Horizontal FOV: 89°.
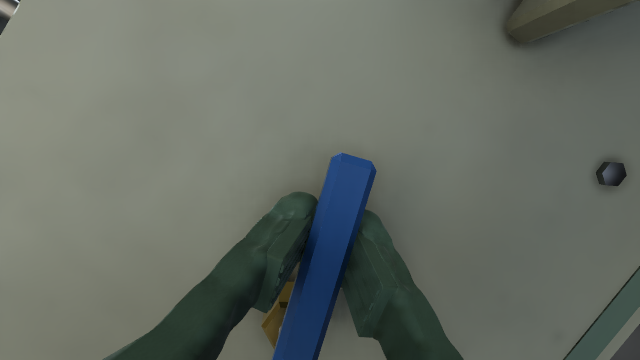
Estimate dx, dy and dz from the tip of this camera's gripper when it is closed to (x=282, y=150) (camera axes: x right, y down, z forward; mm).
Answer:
(-21, -35, 26)

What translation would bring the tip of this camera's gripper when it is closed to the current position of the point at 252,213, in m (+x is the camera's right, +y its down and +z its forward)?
(-0.036, -0.004, 0.029)

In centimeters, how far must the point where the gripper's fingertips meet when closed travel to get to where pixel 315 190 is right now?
3.4

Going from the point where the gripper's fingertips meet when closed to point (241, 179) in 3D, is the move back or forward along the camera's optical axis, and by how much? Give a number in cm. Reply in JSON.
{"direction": "forward", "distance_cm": 2.6}

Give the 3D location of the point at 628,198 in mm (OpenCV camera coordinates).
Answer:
(167, 10, 177)

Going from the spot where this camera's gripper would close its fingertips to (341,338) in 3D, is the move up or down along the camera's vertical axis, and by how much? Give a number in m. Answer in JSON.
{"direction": "down", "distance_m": 0.065}

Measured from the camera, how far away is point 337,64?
0.156m

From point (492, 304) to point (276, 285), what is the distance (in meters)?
0.142

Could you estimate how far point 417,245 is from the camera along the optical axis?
172 mm

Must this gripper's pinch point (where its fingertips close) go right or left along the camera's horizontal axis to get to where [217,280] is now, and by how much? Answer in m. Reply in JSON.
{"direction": "left", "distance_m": 0.028}

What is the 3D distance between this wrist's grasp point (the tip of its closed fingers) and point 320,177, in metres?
0.037

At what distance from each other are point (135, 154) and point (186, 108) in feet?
0.108

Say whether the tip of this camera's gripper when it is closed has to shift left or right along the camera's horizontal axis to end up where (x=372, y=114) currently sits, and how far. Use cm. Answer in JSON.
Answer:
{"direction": "right", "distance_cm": 2.3}

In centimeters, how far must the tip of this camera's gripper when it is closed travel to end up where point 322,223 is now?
2.5

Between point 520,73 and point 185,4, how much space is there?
16.3 cm

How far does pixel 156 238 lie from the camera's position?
0.162m

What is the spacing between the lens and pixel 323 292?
11.4 centimetres

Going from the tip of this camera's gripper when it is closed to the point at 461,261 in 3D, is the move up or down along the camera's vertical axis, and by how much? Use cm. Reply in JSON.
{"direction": "down", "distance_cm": 2.3}

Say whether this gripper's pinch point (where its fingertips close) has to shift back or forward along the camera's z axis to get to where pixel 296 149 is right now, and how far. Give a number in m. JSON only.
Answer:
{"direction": "forward", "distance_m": 0.026}

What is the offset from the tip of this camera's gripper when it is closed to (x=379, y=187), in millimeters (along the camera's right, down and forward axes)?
(28, -17, 32)
